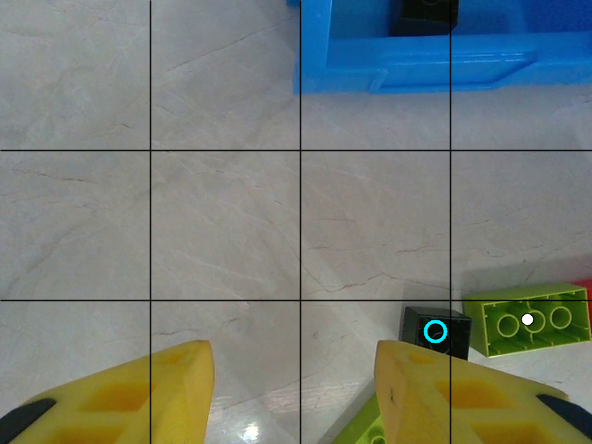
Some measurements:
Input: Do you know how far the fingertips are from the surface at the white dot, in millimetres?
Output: The gap from the gripper tips to the surface at the white dot is around 186 mm.
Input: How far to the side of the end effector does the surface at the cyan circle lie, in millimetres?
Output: The TCP must translate sideways to align with the surface at the cyan circle, by 80 mm to the right.
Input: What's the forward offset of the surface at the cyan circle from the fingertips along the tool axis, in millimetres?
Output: Counting only the direction the gripper points, the surface at the cyan circle is ahead of the jaw tips by 86 mm.
